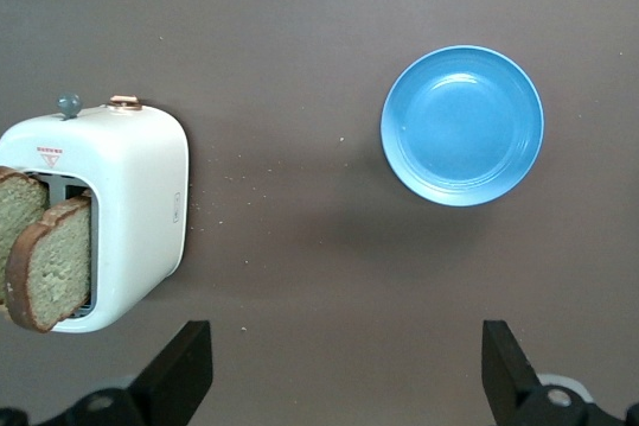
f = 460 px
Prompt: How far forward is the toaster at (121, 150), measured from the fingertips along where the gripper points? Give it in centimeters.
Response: 28.9 cm

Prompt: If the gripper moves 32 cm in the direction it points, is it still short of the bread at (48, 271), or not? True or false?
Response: False

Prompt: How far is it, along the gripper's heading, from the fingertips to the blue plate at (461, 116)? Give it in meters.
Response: 0.423 m

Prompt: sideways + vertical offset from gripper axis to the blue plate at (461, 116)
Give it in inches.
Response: 4.6 in right, then 2.9 in up

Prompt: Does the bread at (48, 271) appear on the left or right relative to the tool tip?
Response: Left

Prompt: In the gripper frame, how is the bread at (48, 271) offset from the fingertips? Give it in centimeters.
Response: 28.2 cm left, then 6.2 cm down, then 23.4 cm forward

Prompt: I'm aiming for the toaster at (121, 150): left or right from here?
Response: Left

